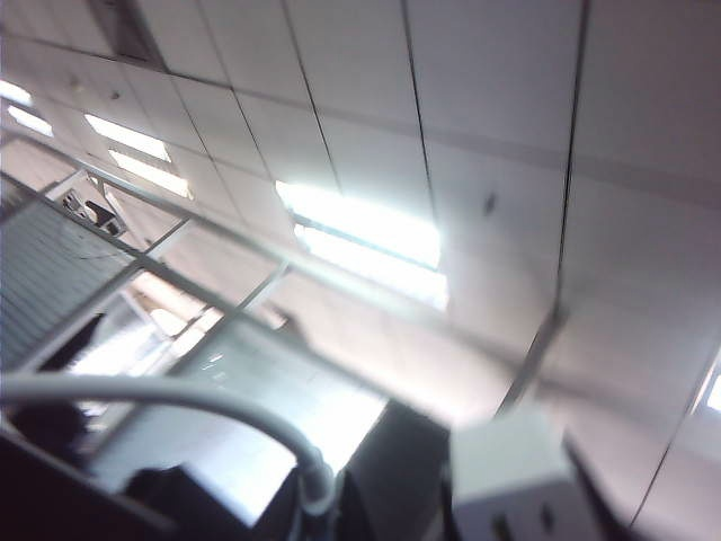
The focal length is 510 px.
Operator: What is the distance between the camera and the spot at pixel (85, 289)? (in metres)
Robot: Approx. 2.98m.
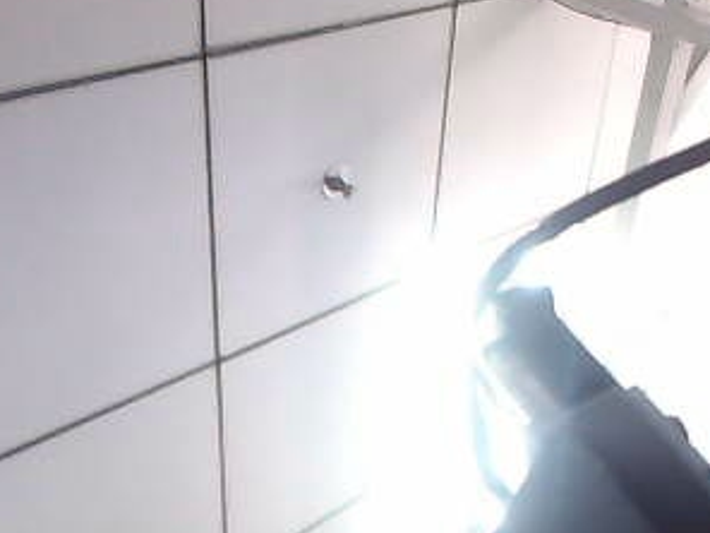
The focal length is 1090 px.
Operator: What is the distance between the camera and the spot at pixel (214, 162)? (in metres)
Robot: Approx. 1.48m.
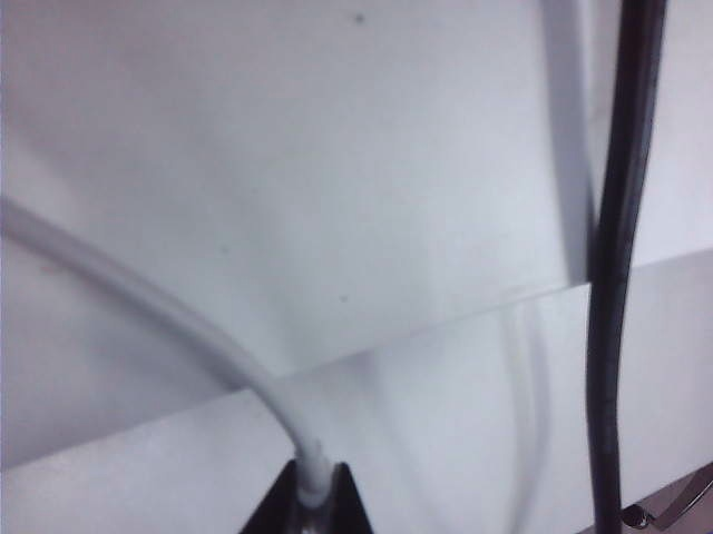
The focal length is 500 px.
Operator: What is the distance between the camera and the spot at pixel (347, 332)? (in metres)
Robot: Approx. 0.09m.
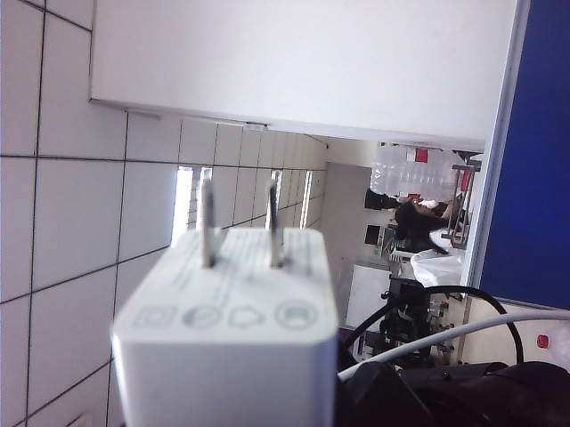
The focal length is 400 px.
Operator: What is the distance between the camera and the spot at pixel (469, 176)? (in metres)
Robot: Approx. 2.04m.
